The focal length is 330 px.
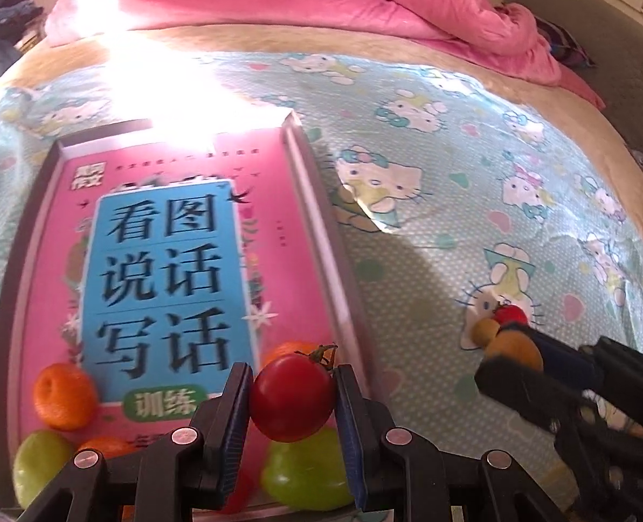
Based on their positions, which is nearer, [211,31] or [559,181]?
[559,181]

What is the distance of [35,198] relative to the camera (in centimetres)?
18.6

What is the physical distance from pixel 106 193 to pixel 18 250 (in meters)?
0.09

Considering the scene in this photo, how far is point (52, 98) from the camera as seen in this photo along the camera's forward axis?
303 millimetres

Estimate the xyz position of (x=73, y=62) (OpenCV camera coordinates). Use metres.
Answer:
(-0.419, -0.365, 0.382)

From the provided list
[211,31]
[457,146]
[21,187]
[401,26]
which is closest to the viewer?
[21,187]

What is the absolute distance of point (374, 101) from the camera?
15.54 inches

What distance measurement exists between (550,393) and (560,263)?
26.7 centimetres

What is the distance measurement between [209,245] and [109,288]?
0.07m

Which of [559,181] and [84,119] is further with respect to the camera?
[559,181]

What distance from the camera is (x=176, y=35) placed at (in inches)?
18.11

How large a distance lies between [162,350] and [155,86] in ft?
1.10

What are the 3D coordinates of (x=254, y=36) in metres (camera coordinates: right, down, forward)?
(-0.107, -0.392, 0.473)

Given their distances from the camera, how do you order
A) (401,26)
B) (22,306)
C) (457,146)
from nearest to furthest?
(22,306), (457,146), (401,26)

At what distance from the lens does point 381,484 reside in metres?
0.06

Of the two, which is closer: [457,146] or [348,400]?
[348,400]

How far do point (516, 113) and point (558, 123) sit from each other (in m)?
0.23

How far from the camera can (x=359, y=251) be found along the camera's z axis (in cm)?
24.7

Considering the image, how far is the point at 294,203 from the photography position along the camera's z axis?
0.25 meters

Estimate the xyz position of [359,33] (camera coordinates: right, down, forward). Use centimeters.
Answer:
(8.7, -46.9, 56.5)

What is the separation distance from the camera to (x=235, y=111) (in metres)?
0.27

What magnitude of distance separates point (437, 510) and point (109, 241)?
0.24 metres

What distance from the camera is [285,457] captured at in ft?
0.41
